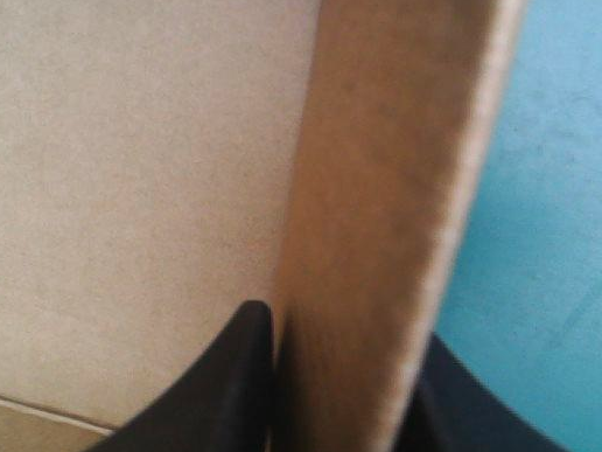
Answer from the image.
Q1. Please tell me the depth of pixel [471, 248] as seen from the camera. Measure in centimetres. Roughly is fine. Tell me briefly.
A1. From the lens, pixel [471, 248] is about 16 centimetres away.

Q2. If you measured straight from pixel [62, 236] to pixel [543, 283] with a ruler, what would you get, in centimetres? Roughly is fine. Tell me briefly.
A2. The direct distance between pixel [62, 236] and pixel [543, 283] works out to 14 centimetres.

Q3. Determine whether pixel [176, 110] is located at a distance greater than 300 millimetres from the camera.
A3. No

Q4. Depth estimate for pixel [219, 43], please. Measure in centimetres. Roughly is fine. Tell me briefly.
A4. Pixel [219, 43] is at a depth of 15 centimetres.

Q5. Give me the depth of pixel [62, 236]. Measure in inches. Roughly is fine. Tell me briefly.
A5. The z-distance from the camera to pixel [62, 236] is 7 inches.

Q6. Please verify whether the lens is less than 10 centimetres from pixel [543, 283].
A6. No

